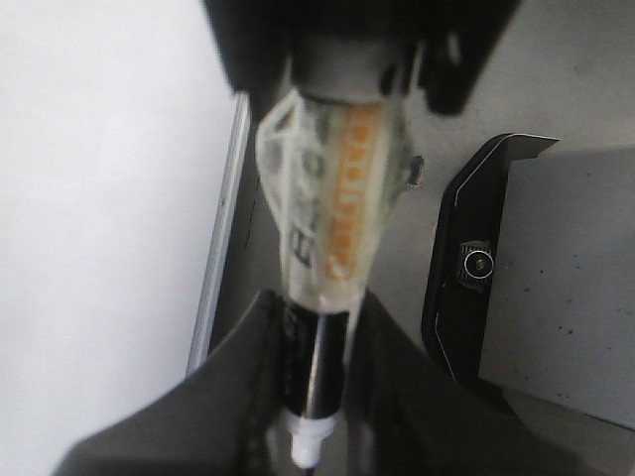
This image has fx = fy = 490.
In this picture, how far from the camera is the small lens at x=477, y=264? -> 85.0 centimeters
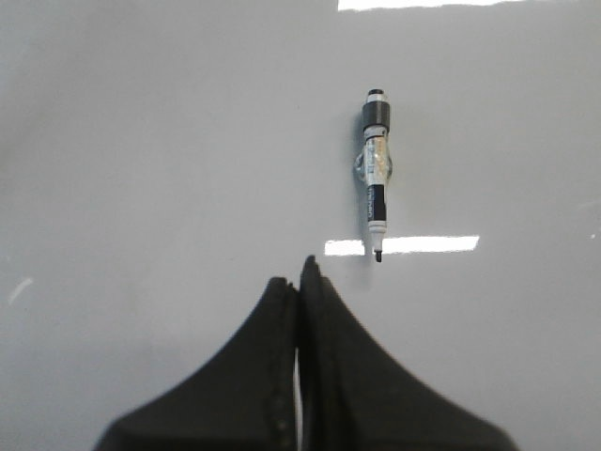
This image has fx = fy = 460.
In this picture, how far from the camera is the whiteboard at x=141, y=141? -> 38.5 centimeters
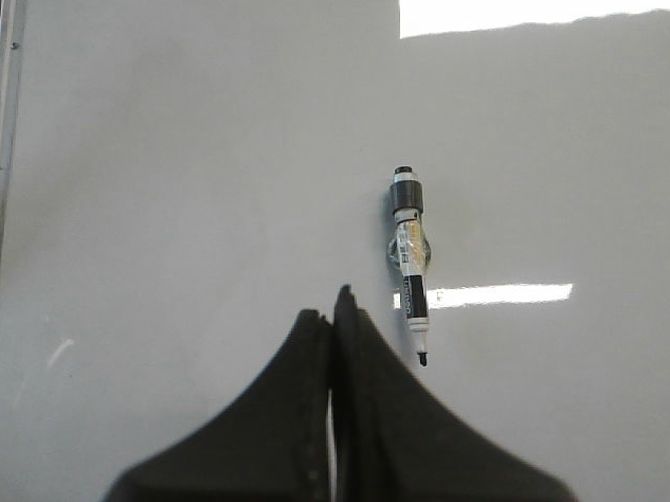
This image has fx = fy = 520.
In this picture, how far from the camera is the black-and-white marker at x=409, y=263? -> 35.7 centimeters
